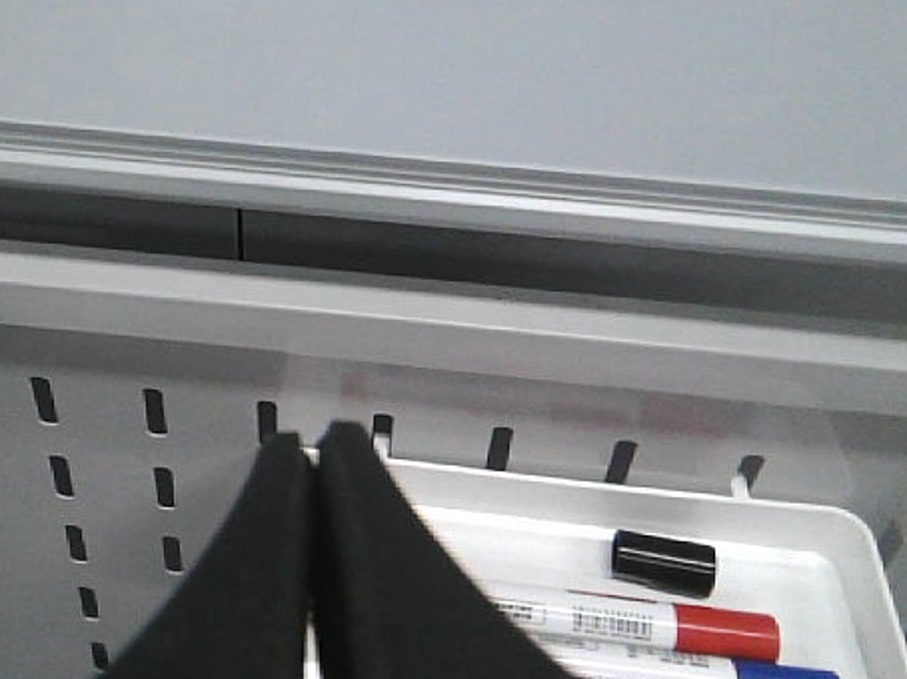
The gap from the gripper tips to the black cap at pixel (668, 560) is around 0.263 metres.
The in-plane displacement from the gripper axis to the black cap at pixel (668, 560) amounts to 0.122 metres right and 0.152 metres down.
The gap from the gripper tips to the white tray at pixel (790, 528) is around 0.291 metres.
